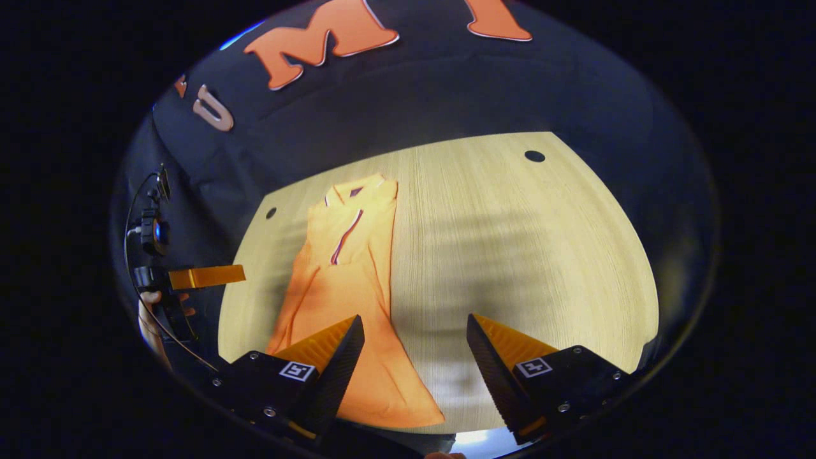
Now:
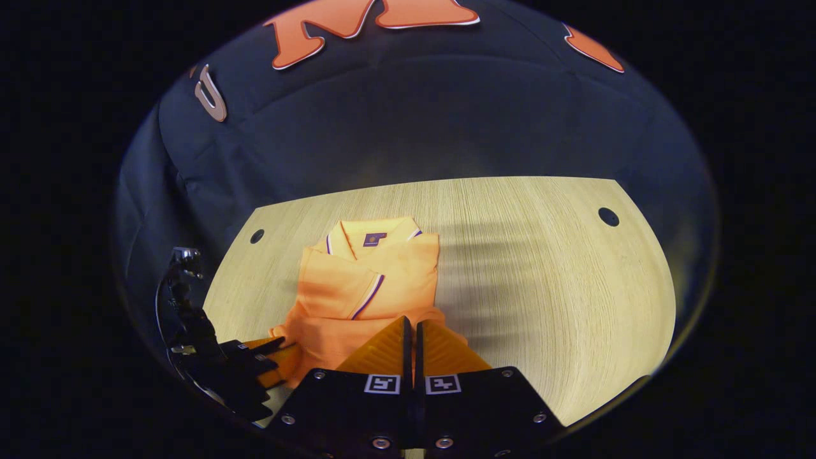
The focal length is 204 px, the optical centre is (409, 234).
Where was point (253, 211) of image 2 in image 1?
[264, 198]
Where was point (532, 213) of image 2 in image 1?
[465, 161]
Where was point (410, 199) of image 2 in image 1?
[380, 165]
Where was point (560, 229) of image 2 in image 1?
[486, 168]
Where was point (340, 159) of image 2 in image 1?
[328, 145]
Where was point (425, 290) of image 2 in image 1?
[388, 213]
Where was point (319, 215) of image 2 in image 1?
[317, 189]
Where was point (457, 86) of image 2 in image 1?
[395, 85]
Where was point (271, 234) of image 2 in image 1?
[282, 210]
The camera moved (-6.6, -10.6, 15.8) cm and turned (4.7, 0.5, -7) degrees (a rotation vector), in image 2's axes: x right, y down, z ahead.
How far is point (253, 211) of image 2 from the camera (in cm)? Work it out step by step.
Same point in image 1: (264, 198)
Lens distortion: too large to triangulate
Depth by eye ≈ 61.7 cm
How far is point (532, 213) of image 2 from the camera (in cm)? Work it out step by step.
Same point in image 1: (465, 161)
Lens distortion: too large to triangulate
Depth by eye ≈ 32.3 cm
